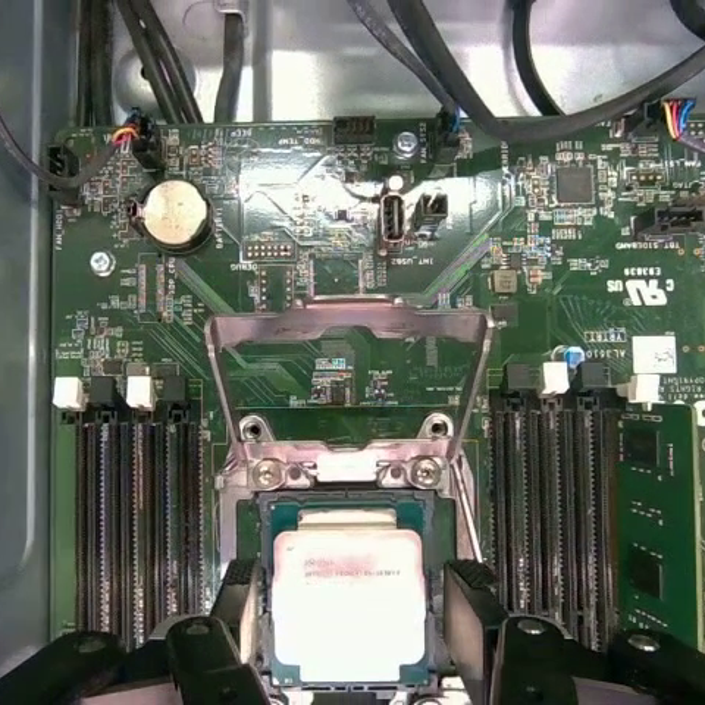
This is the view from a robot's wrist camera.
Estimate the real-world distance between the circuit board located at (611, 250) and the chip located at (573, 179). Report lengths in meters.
Just about 0.025 meters.

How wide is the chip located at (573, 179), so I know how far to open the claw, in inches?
Close to 0.4 inches.

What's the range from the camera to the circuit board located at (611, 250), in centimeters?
It's 17.8 centimeters away.

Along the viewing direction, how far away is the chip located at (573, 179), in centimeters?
Close to 17.9 centimeters.

